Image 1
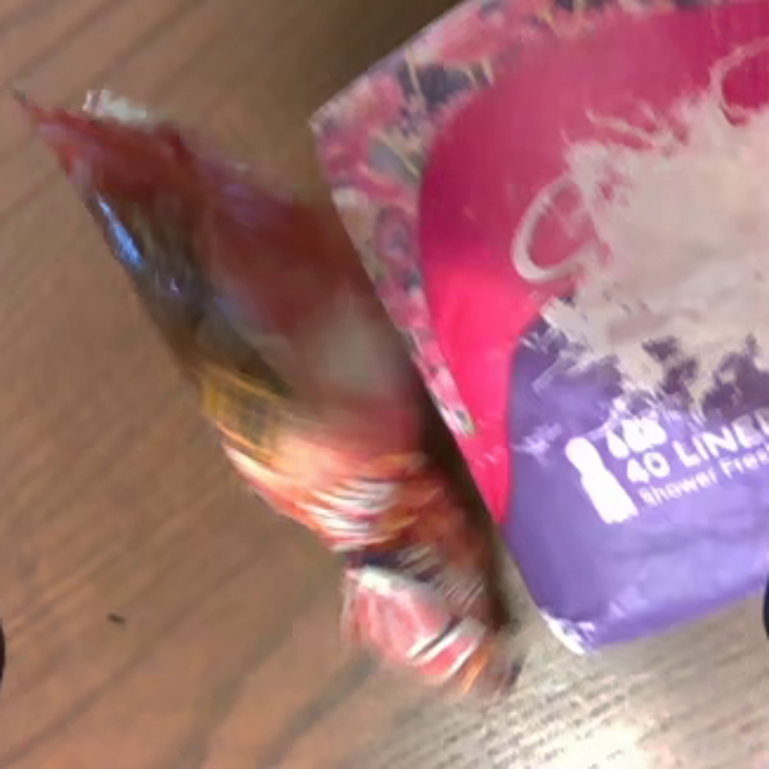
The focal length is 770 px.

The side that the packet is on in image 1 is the right.
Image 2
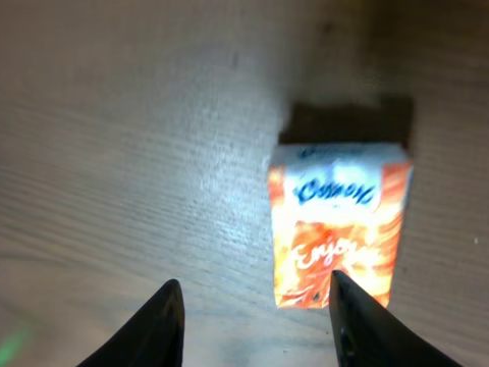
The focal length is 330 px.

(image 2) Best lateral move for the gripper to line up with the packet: right.
